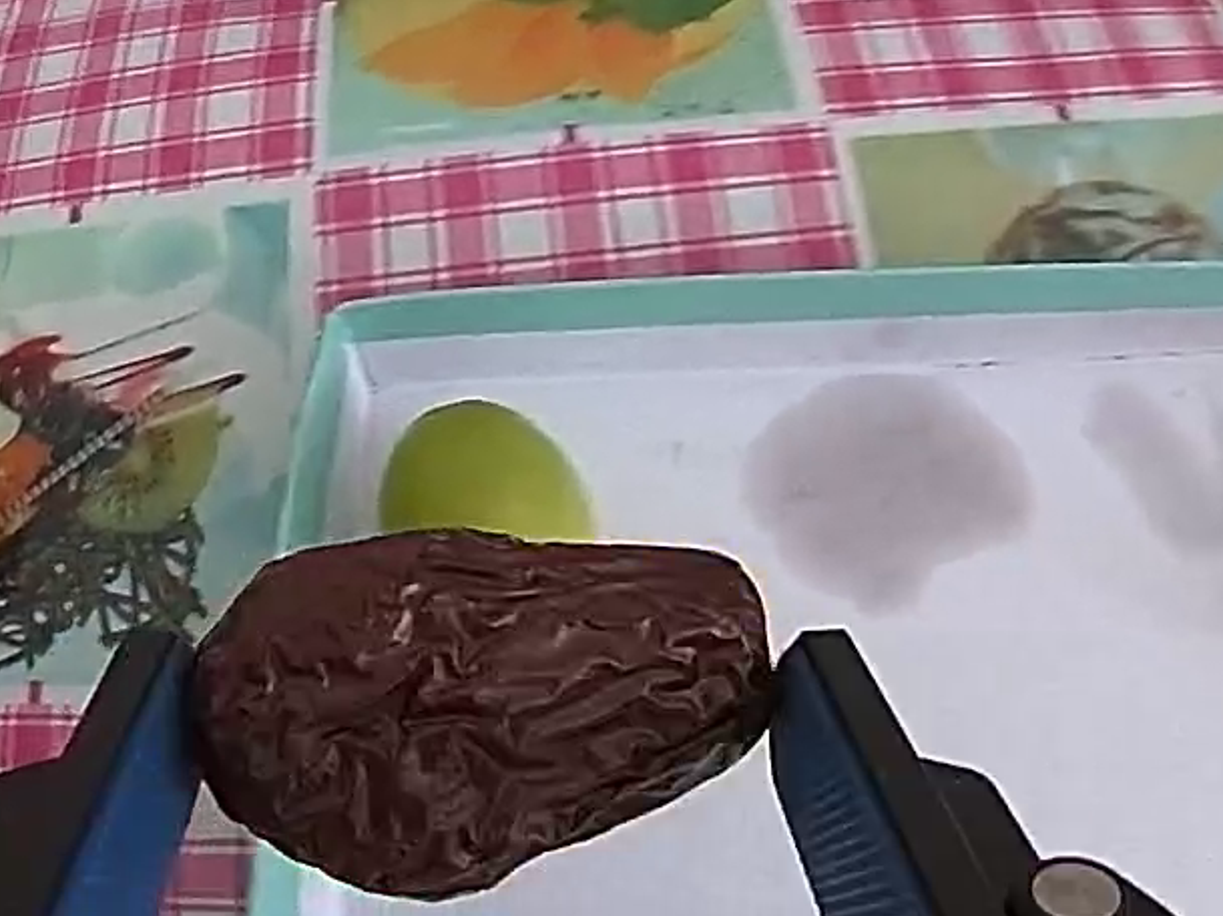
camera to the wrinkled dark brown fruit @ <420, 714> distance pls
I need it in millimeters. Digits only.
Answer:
98
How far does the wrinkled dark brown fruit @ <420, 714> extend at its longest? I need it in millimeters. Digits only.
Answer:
50
